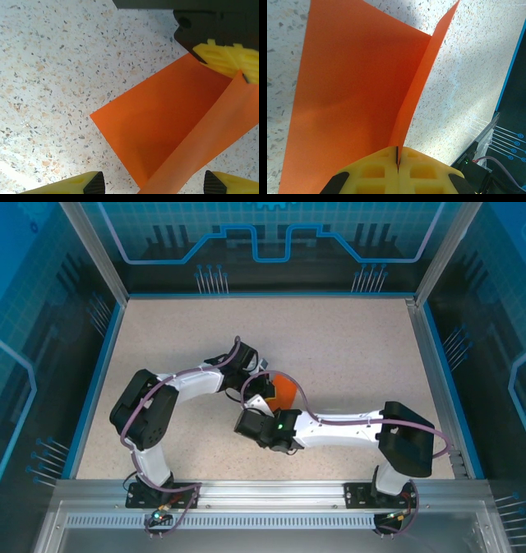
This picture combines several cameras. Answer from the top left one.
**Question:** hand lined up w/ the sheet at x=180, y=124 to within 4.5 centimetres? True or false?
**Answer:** True

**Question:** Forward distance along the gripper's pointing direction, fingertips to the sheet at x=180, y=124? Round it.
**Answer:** 8 centimetres

